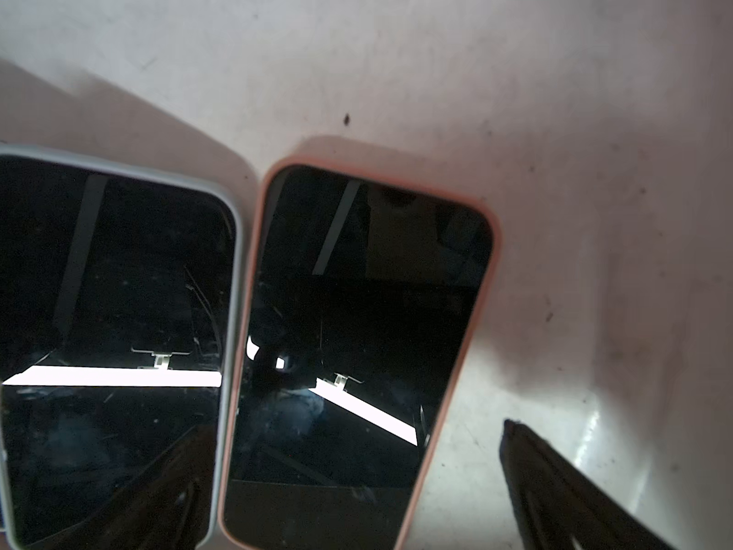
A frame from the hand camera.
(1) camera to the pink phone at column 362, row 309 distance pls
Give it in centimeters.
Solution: 11.2
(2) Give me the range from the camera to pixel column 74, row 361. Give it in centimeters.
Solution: 10.5
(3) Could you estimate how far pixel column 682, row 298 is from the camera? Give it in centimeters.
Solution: 10.2
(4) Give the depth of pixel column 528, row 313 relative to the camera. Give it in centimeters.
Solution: 10.8
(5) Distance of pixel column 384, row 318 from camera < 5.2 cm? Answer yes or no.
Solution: No.
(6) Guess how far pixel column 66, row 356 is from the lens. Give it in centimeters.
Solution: 10.4
